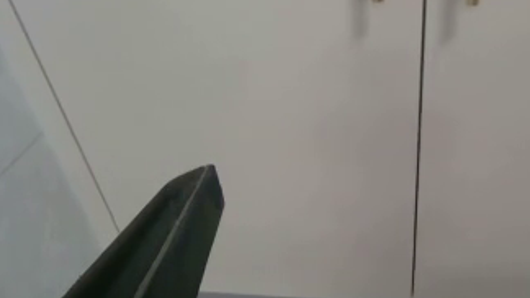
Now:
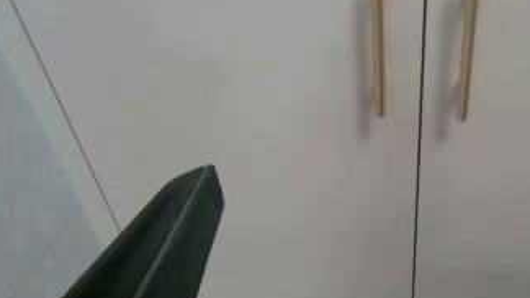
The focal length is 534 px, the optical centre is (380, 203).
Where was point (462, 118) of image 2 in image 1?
[473, 3]
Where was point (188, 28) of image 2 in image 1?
out of view
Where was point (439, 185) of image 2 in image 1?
[445, 99]
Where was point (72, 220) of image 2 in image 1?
[34, 149]
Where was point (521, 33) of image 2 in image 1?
out of view
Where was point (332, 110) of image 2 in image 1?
[323, 2]
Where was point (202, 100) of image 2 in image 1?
out of view
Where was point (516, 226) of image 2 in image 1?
out of view
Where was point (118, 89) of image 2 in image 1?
out of view
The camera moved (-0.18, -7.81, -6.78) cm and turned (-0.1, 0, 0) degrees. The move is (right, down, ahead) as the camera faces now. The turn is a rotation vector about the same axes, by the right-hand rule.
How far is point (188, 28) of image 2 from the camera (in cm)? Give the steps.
In image 1: out of view, so can't triangulate
Depth ≈ 46.4 cm
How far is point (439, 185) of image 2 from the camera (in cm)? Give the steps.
In image 1: (445, 99)
Lens distortion: small
With the camera's turn undone = (445, 99) rotated by (0.1, 0, 0) degrees = (445, 98)
Shift in y = 98 - 185 = -87 px
Pixels from centre = 98 - 203 = -105 px
Depth = (focal length * move down - pixels from centre * move ahead) / shift = (534 * (-7.81) - (-105) * (-6.78)) / (-87) = (-4170.54 - 711.9) / (-87) = -4882.44 / (-87) = 56.1 cm
